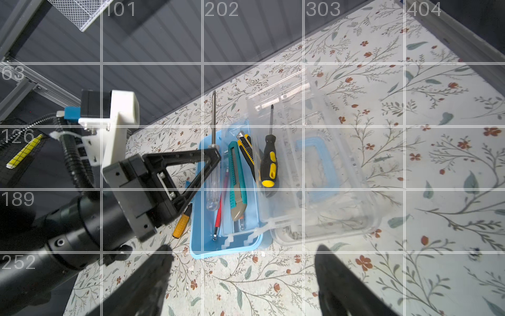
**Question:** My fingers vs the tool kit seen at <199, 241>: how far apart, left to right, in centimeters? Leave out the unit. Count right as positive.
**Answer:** -8.7

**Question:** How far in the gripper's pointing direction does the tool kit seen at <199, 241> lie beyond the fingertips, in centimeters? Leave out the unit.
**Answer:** 19.0

